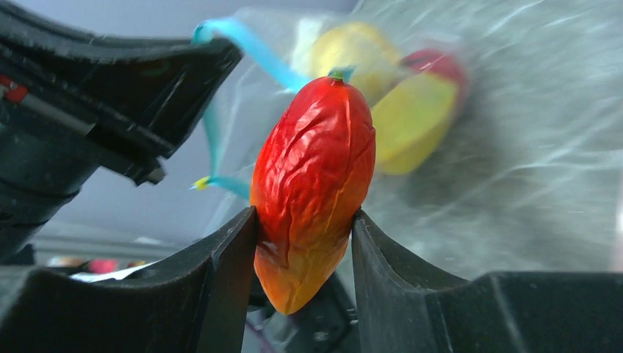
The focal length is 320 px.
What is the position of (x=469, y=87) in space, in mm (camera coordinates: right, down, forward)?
(156, -89, 324)

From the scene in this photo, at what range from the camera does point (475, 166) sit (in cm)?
30.0

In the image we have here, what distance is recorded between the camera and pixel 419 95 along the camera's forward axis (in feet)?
0.799

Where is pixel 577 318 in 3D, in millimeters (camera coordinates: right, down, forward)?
(25, 14, 30)

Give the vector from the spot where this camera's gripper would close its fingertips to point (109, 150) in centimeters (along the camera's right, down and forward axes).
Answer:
(-10.8, -3.2, 2.5)

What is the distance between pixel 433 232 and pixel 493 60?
0.179 meters

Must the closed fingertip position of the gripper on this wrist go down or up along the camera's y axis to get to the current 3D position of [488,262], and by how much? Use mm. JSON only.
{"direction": "down", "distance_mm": 56}

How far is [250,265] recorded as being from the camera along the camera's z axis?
12.1cm

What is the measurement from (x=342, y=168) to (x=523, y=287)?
9.2 cm

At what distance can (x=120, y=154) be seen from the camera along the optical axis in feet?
0.584

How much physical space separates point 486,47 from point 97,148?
34.8 cm

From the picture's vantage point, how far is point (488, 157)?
0.294m

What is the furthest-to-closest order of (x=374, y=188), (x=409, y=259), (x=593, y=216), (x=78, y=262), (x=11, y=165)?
(x=78, y=262) > (x=374, y=188) > (x=593, y=216) > (x=11, y=165) > (x=409, y=259)

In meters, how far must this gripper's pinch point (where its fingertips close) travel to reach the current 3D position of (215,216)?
0.578

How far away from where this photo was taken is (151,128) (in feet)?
0.633

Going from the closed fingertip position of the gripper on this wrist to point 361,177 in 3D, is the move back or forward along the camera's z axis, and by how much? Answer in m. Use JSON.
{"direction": "back", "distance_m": 0.021}

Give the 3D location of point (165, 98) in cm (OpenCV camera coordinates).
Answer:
(-9.3, -4.7, 19.5)

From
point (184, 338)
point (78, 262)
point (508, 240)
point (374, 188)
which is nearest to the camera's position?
point (184, 338)

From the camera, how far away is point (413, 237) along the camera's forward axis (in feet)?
1.083

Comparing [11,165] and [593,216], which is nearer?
[11,165]

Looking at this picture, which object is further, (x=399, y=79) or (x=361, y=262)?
(x=399, y=79)

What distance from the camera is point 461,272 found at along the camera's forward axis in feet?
0.940

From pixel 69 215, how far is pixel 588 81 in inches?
28.87

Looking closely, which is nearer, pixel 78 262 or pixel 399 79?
pixel 399 79

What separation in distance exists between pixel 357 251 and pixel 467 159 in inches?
9.37

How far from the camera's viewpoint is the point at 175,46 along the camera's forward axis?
191 mm

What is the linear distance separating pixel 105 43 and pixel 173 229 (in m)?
0.560
